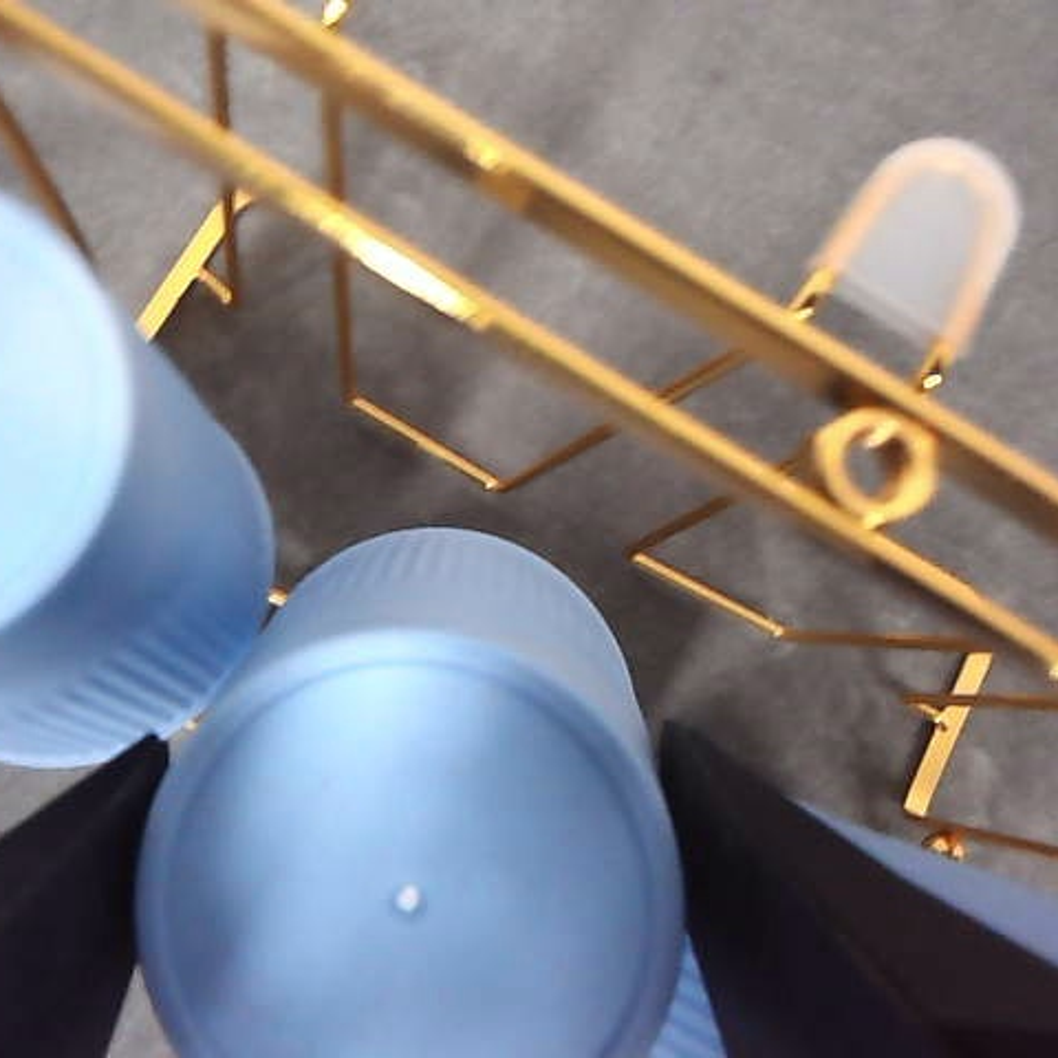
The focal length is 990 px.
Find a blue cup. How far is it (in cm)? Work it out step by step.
Pixel: (408, 854)
Opposite edges: (159, 793), (660, 793)
Size in pixels = 660 − 159 = 501 px
True size ≈ 5.0 cm
Depth = focal length × true size ÷ size in pixels = 990 × 5.0 ÷ 501 = 9.9 cm
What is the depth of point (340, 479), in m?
0.253
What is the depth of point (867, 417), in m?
0.083
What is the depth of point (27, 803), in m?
0.239
